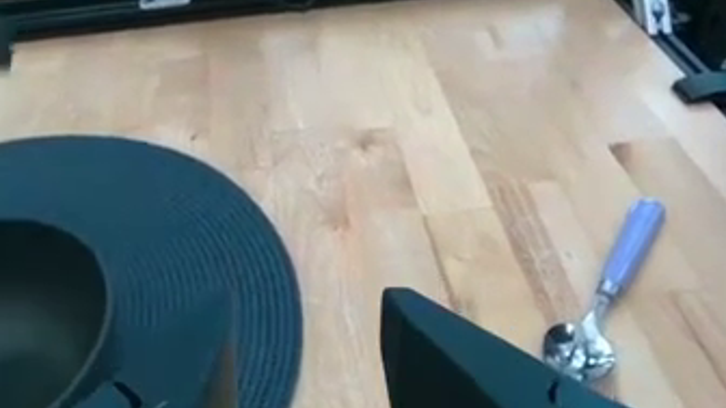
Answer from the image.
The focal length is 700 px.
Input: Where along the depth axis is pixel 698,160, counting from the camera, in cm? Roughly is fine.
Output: Maybe 50 centimetres.
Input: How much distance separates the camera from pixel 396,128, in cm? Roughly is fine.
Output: Around 53 centimetres.
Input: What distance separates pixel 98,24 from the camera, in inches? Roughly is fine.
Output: Maybe 25 inches.
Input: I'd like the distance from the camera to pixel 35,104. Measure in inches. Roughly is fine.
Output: Maybe 22 inches.
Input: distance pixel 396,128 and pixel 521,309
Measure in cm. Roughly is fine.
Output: Estimated: 18 centimetres.
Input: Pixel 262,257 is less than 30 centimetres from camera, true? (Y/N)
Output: N
